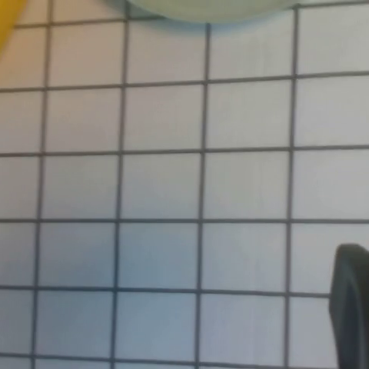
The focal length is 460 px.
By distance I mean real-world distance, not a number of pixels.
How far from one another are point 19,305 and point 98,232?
67 millimetres

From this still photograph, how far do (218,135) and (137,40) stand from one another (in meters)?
0.078

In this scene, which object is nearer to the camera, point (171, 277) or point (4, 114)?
point (171, 277)

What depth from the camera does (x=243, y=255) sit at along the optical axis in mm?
264

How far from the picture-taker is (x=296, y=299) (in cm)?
25.7

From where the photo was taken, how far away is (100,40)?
292 millimetres

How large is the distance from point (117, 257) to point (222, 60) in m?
0.132

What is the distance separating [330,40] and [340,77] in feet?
0.072

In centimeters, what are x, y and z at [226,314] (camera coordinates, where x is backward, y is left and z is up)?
(-26.4, -2.4, -7.4)

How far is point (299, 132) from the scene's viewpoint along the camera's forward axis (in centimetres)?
26.2

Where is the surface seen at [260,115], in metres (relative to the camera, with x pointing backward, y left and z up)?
(-0.267, -0.043, 0.039)

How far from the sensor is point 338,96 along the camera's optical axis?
26.0cm

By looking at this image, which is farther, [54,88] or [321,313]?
[54,88]

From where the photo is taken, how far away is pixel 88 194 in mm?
284

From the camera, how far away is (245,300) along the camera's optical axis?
0.861 feet

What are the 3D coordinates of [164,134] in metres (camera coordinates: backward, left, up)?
(-0.278, 0.012, 0.030)

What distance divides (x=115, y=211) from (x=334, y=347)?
0.477 ft

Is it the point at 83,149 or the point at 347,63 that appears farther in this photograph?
the point at 83,149

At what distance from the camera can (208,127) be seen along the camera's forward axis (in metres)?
0.273

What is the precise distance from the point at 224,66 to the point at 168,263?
0.120 metres

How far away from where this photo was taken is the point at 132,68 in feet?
0.937
